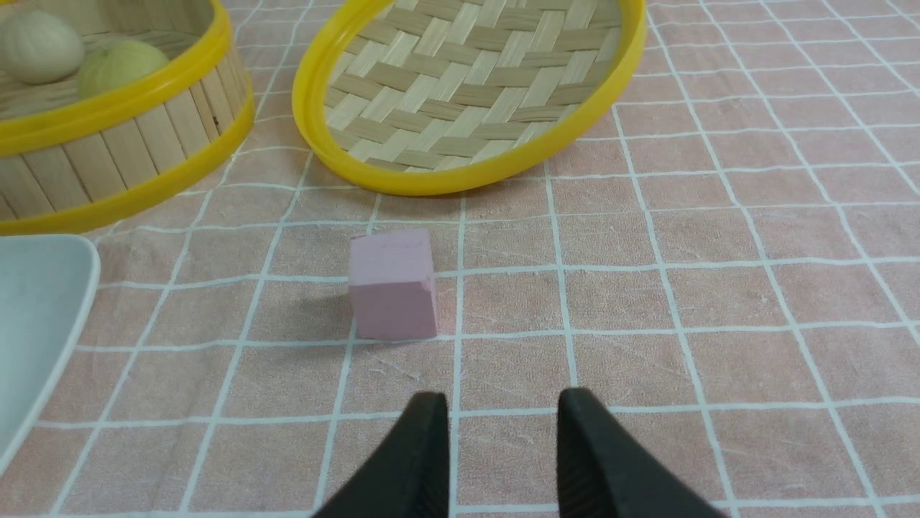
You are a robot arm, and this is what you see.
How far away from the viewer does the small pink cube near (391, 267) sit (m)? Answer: 0.270 metres
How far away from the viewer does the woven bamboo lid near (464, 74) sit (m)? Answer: 0.424 metres
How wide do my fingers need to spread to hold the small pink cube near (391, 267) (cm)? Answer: 3.5 centimetres
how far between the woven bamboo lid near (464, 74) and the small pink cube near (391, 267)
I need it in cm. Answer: 20.1 centimetres
